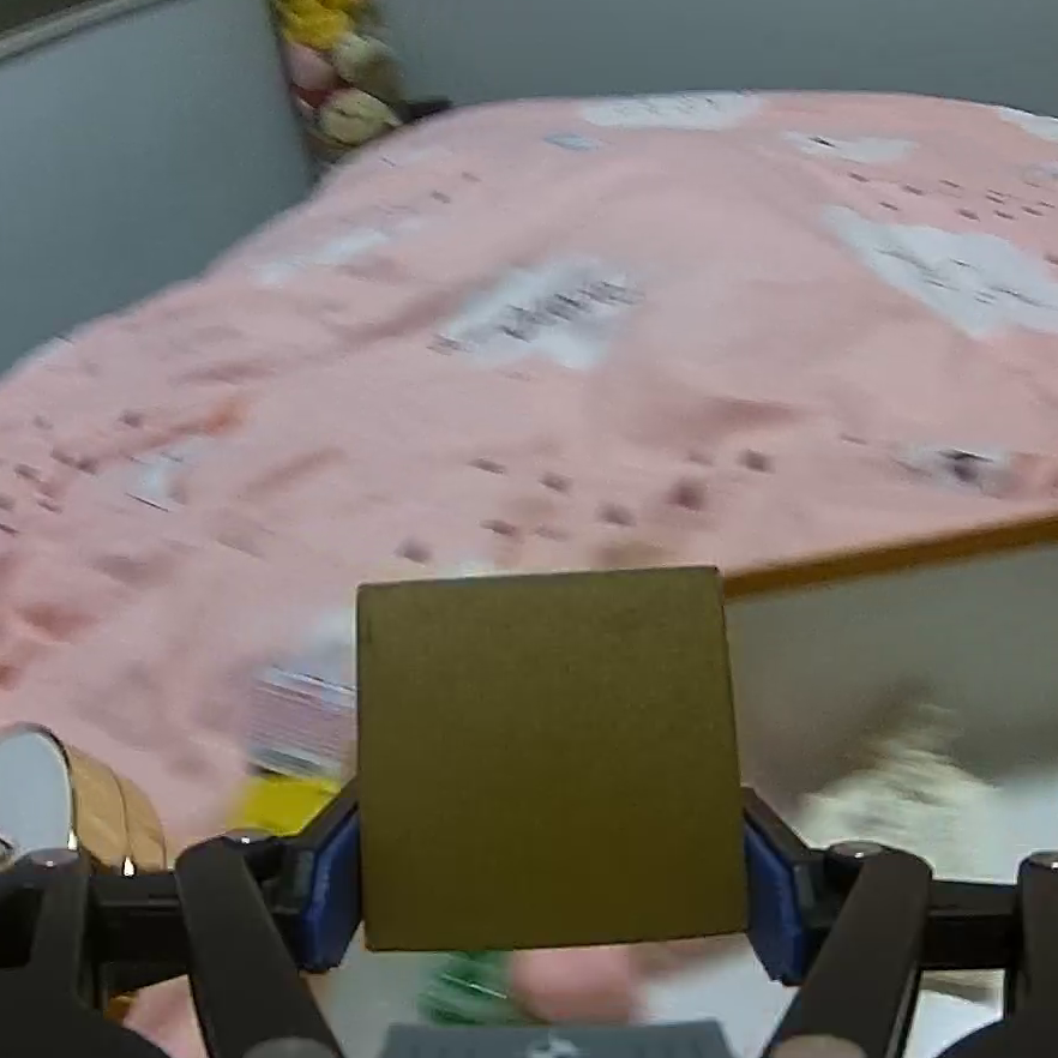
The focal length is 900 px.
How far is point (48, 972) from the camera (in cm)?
6.3
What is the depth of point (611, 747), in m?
0.121
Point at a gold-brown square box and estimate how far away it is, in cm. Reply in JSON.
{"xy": [551, 759], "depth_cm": 12.0}
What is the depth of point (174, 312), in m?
0.783
